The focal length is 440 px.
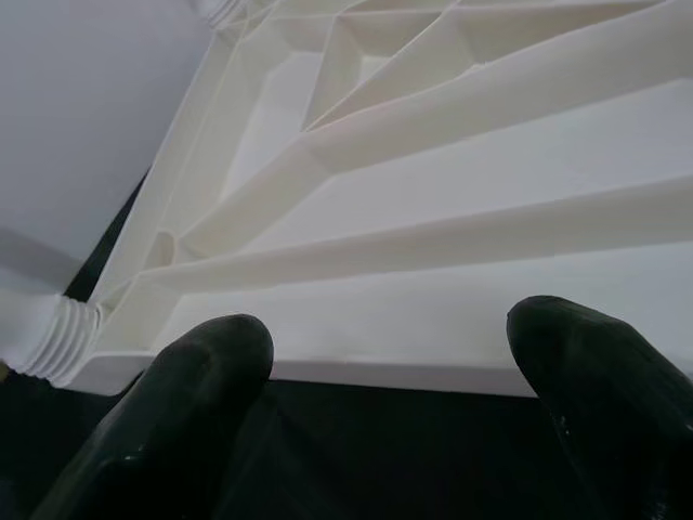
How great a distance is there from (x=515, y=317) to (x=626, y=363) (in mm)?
31

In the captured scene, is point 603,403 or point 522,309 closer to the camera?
point 603,403

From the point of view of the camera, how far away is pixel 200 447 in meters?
0.063

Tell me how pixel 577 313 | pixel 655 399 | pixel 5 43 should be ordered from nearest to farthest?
pixel 655 399
pixel 577 313
pixel 5 43

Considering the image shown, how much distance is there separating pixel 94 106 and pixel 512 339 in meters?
0.416

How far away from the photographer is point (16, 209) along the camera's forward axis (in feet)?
1.218

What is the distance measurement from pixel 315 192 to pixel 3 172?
0.295m

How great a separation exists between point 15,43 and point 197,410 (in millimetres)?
412

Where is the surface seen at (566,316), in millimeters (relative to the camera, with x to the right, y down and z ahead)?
(40, 10, 81)

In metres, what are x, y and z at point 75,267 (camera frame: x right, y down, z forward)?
(-0.263, 0.005, 0.418)

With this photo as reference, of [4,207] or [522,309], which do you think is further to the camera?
[4,207]

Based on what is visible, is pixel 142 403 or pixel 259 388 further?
pixel 259 388

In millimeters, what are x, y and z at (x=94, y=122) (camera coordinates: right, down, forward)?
(-227, -123, 388)

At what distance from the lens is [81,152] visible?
0.390 metres

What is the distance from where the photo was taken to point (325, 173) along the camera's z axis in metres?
0.229

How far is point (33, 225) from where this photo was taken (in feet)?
1.259

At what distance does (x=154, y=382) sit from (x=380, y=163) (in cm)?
16.8

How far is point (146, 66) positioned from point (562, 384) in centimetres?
43.4

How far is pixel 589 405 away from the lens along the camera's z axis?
73mm

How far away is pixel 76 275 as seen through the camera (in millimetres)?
421

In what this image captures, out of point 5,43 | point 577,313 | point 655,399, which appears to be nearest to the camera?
point 655,399

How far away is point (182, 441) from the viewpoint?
0.061m

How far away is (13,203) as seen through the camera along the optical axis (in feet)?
1.208
